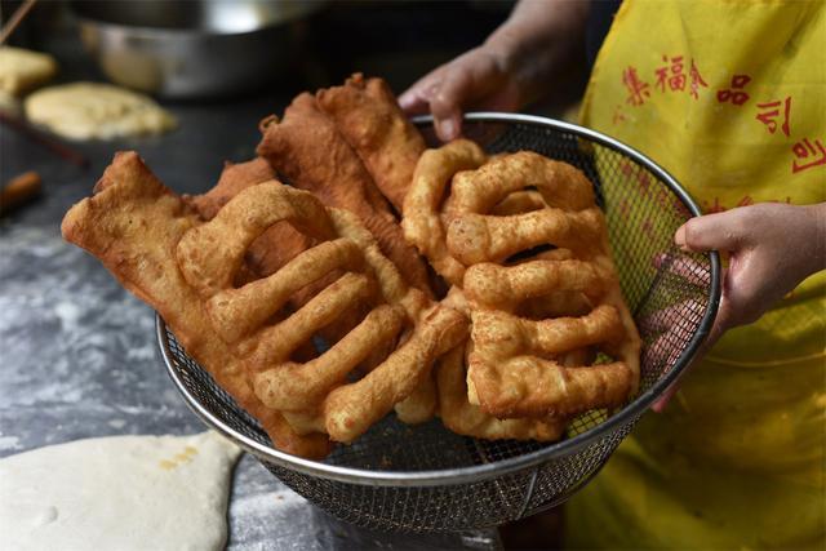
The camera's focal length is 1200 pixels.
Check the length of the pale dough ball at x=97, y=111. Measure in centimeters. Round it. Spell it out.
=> Nineteen centimetres
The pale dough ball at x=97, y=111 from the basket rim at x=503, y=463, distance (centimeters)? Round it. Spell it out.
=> Ninety-four centimetres
